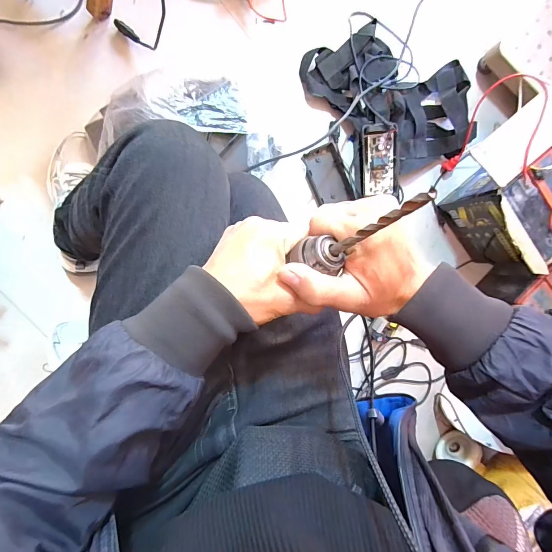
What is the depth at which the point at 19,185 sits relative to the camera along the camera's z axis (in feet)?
2.38

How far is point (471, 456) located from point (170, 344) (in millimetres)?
884

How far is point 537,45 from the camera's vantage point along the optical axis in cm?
75.8

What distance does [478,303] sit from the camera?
27.6cm

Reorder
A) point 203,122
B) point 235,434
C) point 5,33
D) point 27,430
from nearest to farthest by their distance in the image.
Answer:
point 27,430
point 235,434
point 203,122
point 5,33

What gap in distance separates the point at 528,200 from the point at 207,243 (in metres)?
0.68

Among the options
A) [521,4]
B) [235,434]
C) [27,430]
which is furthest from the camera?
[521,4]

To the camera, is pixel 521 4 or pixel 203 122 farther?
pixel 521 4

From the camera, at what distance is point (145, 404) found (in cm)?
23.5

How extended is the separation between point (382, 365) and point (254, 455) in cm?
63.0

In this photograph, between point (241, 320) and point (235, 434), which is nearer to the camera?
point (241, 320)

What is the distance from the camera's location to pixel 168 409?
0.818 feet

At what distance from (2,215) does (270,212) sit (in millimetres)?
643

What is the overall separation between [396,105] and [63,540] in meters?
0.88

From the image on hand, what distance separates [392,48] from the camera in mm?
792

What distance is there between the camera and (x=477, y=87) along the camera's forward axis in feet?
2.76

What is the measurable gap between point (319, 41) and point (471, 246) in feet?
1.97

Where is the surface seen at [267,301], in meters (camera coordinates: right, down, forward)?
(-0.007, 0.021, 0.268)

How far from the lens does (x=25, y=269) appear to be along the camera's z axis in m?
0.75

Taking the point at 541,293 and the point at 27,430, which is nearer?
the point at 27,430

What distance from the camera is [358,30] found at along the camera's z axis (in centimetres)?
74.8

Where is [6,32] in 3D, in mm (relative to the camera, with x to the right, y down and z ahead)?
(-559, -503, 696)

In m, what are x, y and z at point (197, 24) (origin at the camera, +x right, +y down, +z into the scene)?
(-0.174, -0.557, 0.746)
